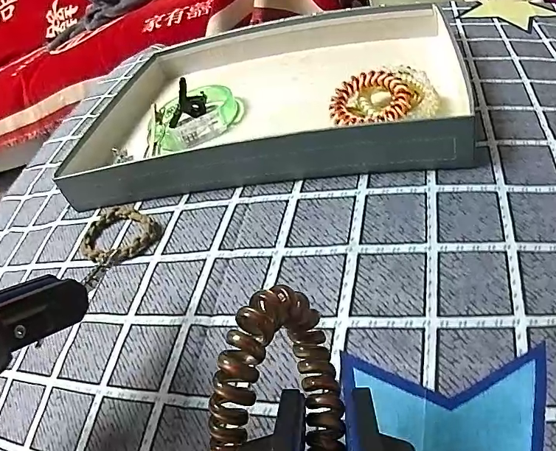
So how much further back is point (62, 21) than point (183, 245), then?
134.5cm
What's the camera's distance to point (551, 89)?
28.4cm
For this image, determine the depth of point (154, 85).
44.5cm
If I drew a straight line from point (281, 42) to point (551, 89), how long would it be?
25.1cm
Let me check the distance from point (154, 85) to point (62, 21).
157.5cm
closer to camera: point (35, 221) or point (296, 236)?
Point (296, 236)
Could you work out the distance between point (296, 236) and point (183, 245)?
6.9cm
